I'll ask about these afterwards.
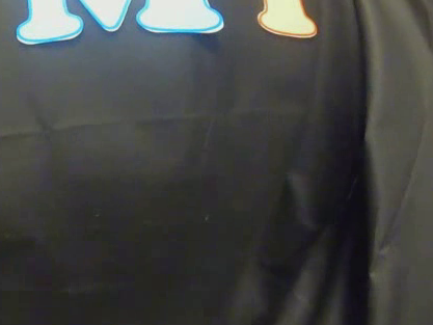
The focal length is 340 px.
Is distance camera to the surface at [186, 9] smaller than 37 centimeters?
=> no
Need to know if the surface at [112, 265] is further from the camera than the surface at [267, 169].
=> no
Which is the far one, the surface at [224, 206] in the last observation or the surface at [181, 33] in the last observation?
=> the surface at [224, 206] in the last observation
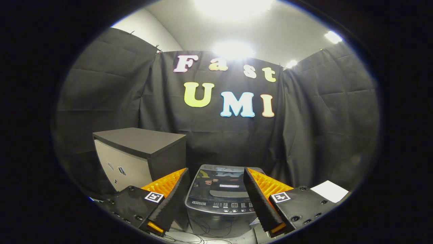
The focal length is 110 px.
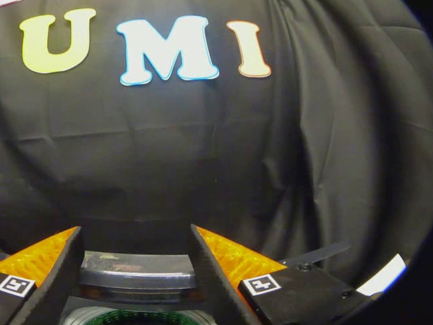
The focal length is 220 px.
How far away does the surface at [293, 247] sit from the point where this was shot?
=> ~76.6 centimeters
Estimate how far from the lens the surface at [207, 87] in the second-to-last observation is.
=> ~46.7 centimeters
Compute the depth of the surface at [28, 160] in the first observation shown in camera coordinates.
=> ~56.9 centimeters
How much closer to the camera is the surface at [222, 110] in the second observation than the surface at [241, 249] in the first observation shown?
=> 41.7 centimeters
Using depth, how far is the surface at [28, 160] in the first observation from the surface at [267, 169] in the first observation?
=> ~53.8 centimeters
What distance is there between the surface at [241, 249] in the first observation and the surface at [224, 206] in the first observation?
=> ~16.8 centimeters
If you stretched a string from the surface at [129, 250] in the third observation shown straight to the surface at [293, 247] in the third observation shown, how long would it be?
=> ~61.6 centimeters
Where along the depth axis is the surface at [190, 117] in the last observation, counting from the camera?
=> ~63.9 centimeters
